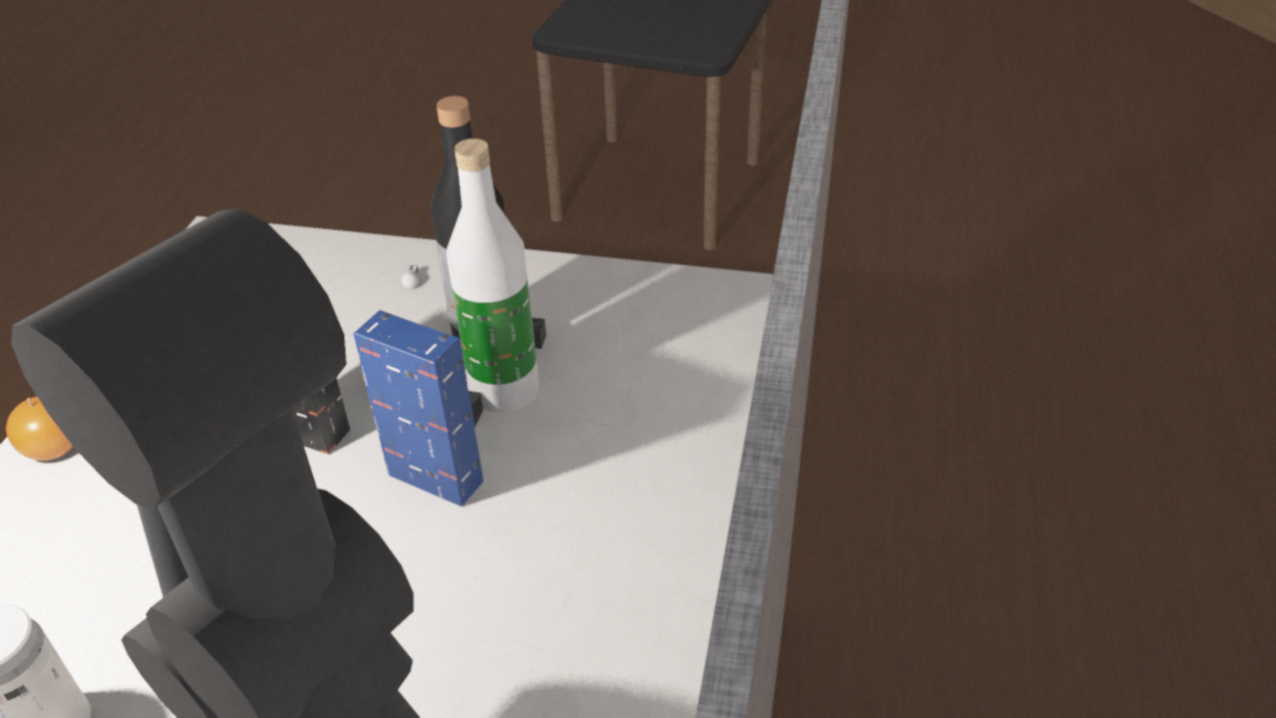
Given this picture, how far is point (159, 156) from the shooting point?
9.666ft

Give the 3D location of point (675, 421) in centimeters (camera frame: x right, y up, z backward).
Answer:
(3.9, -6.6, -118.6)

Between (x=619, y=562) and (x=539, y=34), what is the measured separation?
162.4 cm

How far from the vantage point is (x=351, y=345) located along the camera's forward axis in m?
1.289

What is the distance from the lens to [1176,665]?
1.740m

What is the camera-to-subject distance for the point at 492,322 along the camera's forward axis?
1119 millimetres

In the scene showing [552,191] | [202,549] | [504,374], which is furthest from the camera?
[552,191]

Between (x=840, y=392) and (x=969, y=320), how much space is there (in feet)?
1.206

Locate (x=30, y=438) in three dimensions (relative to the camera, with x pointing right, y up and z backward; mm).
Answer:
(-606, -79, -1122)

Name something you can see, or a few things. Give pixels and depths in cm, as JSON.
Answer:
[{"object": "box", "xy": [421, 405], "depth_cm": 102.7}]

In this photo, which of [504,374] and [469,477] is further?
[504,374]

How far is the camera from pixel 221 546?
1.833 ft

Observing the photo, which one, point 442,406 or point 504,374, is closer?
point 442,406

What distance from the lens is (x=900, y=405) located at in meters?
2.185

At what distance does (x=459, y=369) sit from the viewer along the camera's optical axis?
1017 mm

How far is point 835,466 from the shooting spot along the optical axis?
2.069 meters

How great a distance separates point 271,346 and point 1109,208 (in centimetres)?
253.4

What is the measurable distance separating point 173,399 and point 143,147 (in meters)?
2.799
